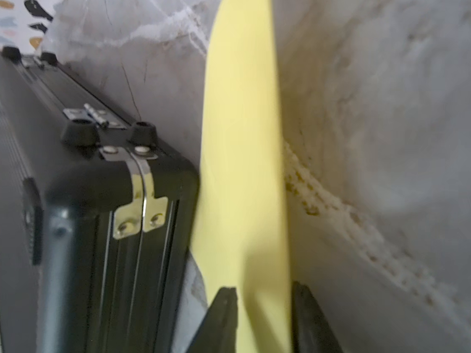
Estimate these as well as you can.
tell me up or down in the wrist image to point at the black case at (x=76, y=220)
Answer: up
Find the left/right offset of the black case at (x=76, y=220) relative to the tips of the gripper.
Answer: left by 6.8 cm
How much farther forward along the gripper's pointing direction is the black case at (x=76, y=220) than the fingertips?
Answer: 1.5 cm
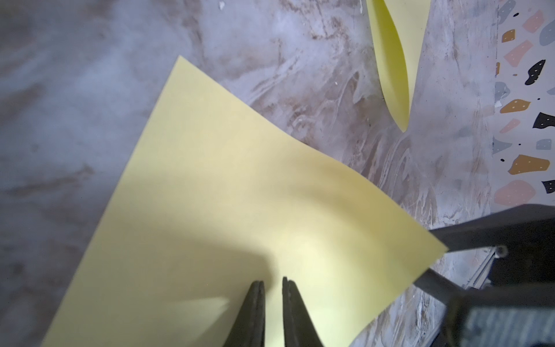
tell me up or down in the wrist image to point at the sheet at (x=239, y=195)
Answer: up
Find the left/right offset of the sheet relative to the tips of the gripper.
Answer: left by 1.5 cm
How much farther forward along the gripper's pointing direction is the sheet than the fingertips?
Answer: 0.9 cm
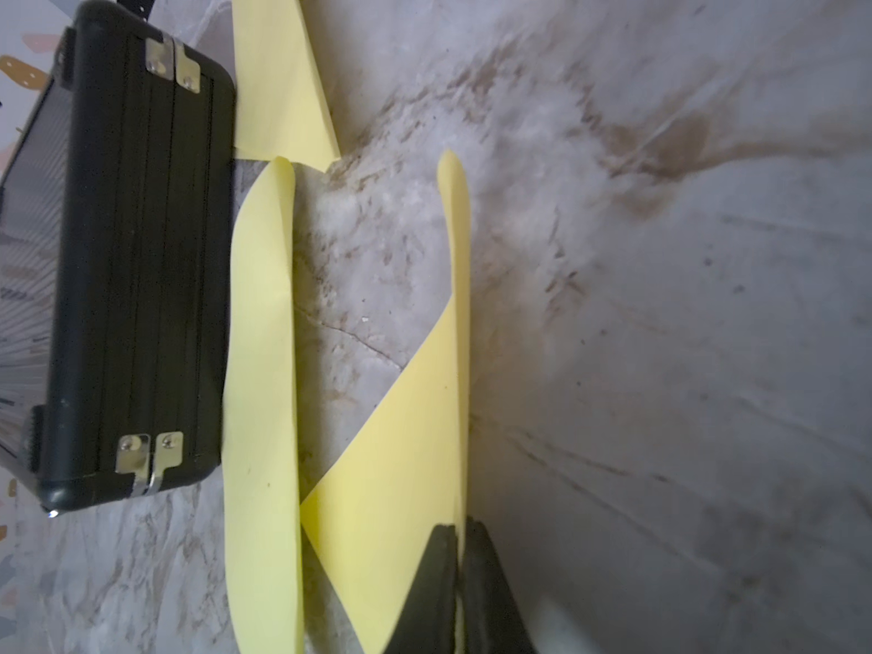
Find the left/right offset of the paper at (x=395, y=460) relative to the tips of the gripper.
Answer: left by 2.2 cm
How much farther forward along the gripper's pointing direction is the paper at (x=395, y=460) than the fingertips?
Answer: 2.8 cm
